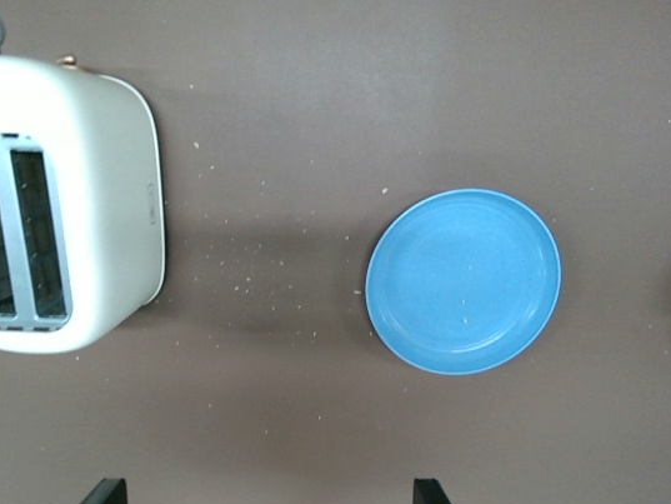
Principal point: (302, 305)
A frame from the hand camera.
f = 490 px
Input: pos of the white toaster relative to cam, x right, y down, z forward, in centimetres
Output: (-15.3, -8.9, 36.4)
